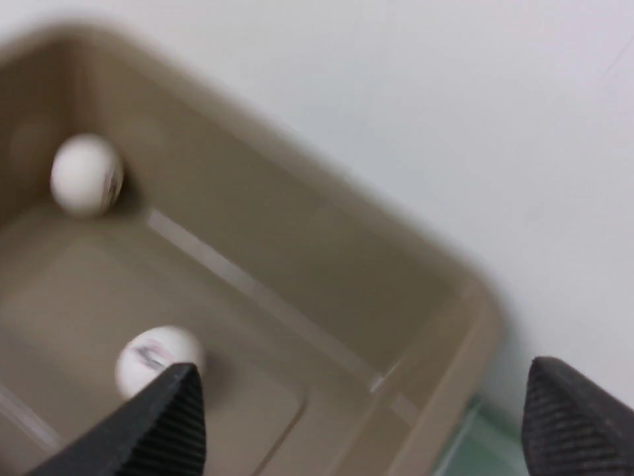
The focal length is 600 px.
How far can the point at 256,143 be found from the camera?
31.8cm

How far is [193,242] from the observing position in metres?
0.352

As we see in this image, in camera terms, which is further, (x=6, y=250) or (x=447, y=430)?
(x=6, y=250)

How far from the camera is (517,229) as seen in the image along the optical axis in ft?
0.958

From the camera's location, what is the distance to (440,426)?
221 mm

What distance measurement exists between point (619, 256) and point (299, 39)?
18.5 cm

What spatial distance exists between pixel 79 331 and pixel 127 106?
0.132m

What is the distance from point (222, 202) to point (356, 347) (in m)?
0.115

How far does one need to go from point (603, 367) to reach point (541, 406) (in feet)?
0.794

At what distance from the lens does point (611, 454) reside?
0.083 m

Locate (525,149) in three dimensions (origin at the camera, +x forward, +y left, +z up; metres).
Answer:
(0.264, -0.093, 0.040)

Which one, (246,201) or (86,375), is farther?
(246,201)

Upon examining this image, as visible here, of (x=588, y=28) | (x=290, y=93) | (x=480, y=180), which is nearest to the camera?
(x=588, y=28)

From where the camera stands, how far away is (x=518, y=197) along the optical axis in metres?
0.281

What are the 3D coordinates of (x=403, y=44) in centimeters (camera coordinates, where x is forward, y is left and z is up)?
(26.8, -3.9, 8.6)

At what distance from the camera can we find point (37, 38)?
32.5 cm

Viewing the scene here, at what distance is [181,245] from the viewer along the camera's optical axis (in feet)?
1.147

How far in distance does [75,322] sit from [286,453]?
0.126 metres

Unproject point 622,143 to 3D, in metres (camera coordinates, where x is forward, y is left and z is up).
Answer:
(0.237, -0.123, 0.038)

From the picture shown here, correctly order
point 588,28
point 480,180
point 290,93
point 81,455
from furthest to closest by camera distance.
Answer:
point 290,93 → point 480,180 → point 588,28 → point 81,455

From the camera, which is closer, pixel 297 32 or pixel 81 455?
pixel 81 455

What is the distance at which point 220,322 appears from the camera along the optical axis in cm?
32.7

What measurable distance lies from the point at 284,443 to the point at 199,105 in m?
0.182
